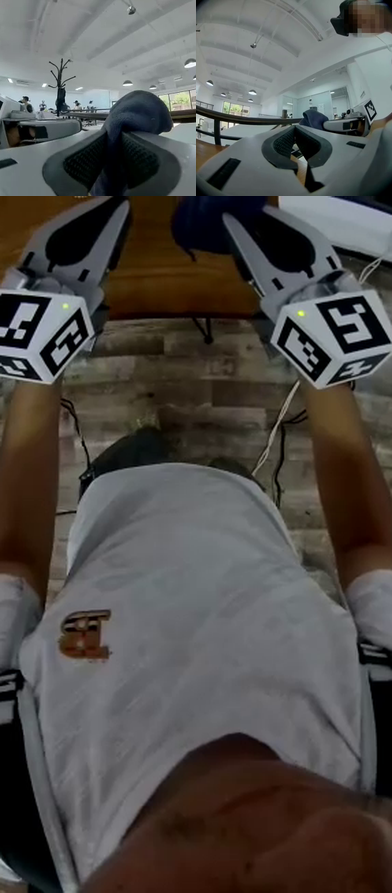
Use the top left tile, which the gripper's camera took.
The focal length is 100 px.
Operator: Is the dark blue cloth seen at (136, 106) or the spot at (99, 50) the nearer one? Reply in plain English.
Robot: Looking at the dark blue cloth seen at (136, 106) and the spot at (99, 50), what sits nearer the lens is the dark blue cloth seen at (136, 106).
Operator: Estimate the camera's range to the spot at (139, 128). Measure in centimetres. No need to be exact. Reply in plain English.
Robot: The camera is separated from the spot at (139, 128) by 10 cm.
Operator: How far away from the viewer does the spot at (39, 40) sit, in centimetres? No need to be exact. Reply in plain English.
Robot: From where the picture was taken, the spot at (39, 40) is about 396 cm away.
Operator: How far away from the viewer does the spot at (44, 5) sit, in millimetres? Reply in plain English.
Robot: From the viewpoint of this photo, the spot at (44, 5) is 2287 mm away.
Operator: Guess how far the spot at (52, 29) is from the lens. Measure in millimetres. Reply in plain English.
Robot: Relative to the camera, the spot at (52, 29) sits at a depth of 3515 mm.
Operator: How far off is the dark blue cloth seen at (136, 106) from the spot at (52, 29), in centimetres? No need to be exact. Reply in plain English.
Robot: Going straight from the spot at (52, 29) to the dark blue cloth seen at (136, 106) covers 469 cm.
